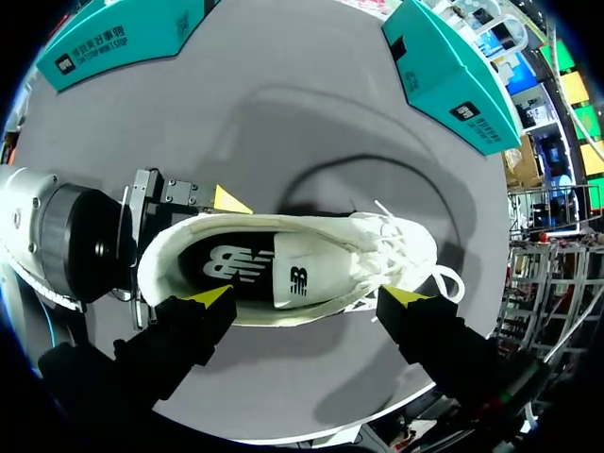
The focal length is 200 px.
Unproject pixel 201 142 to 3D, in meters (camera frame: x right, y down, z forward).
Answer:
(-0.115, -0.085, 0.191)

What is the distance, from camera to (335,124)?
24.0 cm

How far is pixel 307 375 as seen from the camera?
20.6cm

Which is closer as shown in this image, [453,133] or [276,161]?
[276,161]

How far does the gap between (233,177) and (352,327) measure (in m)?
0.23

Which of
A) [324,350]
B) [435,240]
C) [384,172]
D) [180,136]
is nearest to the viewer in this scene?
[180,136]

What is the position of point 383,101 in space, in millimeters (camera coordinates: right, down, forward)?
(131, -192, 271)

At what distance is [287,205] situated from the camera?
0.706 ft

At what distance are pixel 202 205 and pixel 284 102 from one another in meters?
0.17

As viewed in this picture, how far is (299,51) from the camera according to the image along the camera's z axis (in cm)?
23.5

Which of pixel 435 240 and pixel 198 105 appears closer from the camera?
pixel 198 105

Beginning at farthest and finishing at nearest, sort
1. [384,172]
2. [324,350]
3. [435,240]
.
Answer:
[435,240] > [384,172] > [324,350]

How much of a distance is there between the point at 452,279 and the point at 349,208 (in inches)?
10.89

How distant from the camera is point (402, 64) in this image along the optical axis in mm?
278

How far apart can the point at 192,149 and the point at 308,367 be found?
0.987 feet

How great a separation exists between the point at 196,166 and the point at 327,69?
0.24m

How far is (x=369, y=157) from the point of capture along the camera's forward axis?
252mm

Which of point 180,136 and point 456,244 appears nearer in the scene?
point 180,136

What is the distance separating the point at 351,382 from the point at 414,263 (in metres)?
0.22

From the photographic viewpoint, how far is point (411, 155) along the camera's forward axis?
10.91 inches

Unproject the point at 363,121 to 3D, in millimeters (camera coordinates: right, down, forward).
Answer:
(85, -138, 254)

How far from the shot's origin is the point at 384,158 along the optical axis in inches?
10.21

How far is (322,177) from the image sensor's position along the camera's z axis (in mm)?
229
